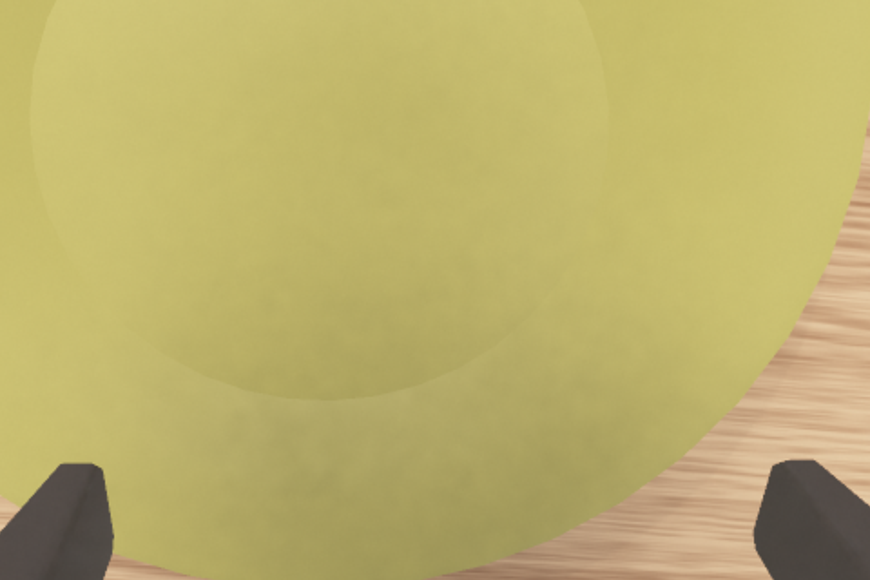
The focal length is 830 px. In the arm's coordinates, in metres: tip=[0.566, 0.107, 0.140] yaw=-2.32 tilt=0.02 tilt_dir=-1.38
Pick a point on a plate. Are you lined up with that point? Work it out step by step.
Plate: pixel (323, 169)
Where the gripper would land: (391, 201)
Offset right in the picture ≈ -0.015 m
Offset up in the picture ≈ 0.007 m
Picture right, in the arm's axes = (cos(yaw), sin(yaw)) = (cos(-2.32), sin(-2.32)) = (-0.681, -0.732)
Picture up, in the arm's axes = (-sin(yaw), cos(yaw)) = (0.732, -0.681)
Move = offset right × picture right + offset up × picture up = -0.015 × (-0.681, -0.732) + 0.007 × (0.732, -0.681) = (0.015, 0.006) m
New position = tip + move = (0.566, 0.107) + (0.015, 0.006) = (0.581, 0.113) m
Distance to move = √(0.015² + 0.006²) = 0.016 m
Lined up (within 0.02 m)? 0.016 < 0.02, so yes
